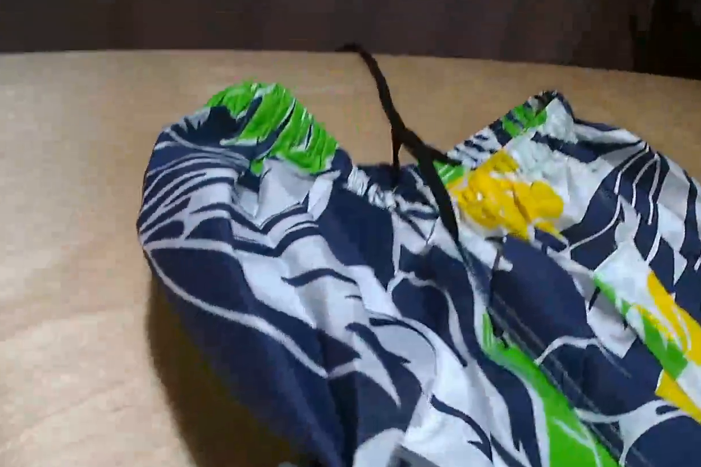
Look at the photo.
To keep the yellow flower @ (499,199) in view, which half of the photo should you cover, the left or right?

Left.

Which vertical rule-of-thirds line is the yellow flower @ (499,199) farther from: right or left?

Left.

